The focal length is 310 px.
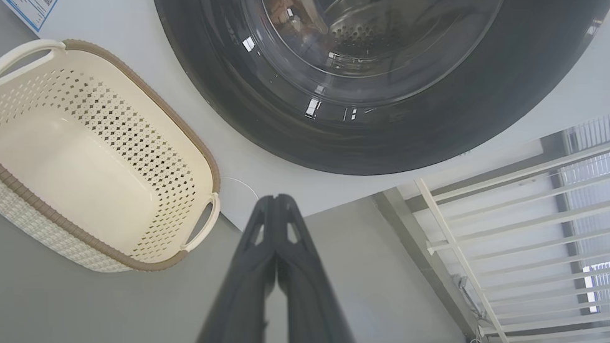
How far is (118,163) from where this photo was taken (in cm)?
47.7

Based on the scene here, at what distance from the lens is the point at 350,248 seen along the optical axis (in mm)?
1118

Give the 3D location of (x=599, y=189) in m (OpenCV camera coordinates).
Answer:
(1.195, 0.074, 1.251)

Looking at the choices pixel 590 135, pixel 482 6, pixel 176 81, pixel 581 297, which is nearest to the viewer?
pixel 482 6

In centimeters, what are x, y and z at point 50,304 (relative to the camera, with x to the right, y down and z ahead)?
(-30.5, 16.2, 34.0)

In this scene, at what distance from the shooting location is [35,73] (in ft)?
1.040

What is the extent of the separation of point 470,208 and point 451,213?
94mm

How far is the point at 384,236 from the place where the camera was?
146.9cm

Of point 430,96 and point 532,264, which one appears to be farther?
point 532,264

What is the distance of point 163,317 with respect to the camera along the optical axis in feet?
1.483

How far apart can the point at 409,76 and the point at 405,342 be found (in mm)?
1158

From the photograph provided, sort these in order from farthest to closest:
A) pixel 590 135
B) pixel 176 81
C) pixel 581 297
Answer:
pixel 581 297, pixel 590 135, pixel 176 81

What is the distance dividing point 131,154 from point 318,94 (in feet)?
1.056

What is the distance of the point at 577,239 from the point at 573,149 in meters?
0.424

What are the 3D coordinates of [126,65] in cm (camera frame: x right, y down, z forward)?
(-26.2, -15.6, 41.2)

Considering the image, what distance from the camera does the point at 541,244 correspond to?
59.68 inches

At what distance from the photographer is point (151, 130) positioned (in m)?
0.451

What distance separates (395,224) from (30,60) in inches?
61.62

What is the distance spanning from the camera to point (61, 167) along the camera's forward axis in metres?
0.408

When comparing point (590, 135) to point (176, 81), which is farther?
point (590, 135)

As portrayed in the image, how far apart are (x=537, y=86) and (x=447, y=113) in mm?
92

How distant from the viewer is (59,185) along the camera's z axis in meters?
0.398

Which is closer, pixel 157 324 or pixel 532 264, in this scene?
pixel 157 324
